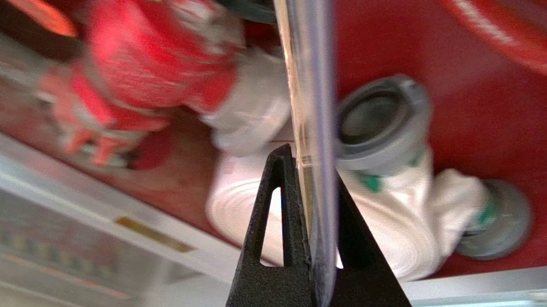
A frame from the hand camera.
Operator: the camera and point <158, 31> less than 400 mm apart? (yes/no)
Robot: yes
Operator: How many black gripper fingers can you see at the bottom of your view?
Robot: I can see two black gripper fingers.
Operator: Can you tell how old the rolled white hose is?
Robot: No, I can't tell how old the hose is from this photo.
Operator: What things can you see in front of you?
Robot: I can see a black gripper, rolled white hose with grey metal couplings, a bright red object with grey fittings, part of a red ring or tube, and a pale frame along a red compartment.
